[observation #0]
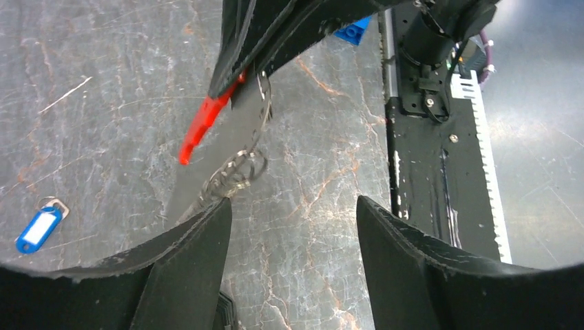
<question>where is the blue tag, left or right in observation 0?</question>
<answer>left</answer>
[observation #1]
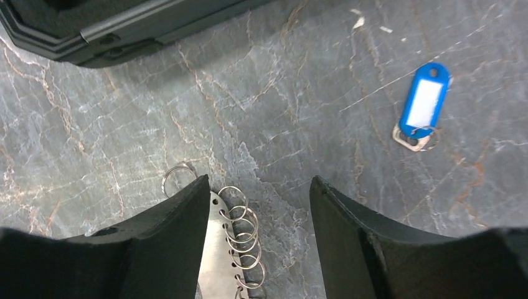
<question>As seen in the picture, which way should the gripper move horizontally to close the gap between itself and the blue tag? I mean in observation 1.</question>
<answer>right</answer>
